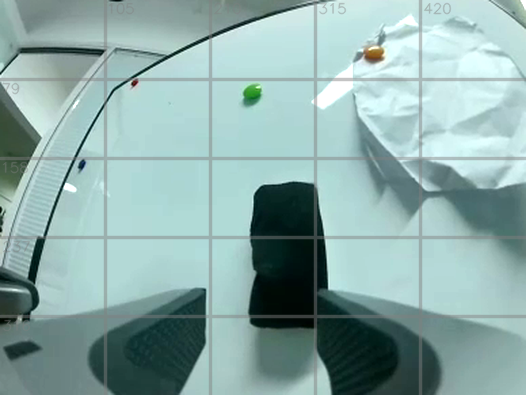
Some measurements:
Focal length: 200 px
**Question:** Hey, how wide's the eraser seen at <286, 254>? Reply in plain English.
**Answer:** My estimate is 5.2 centimeters.

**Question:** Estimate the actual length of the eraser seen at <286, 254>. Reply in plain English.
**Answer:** I'd put the eraser seen at <286, 254> at 10.9 centimeters.

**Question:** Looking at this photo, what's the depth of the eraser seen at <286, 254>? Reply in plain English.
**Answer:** It's 13.8 centimeters away.

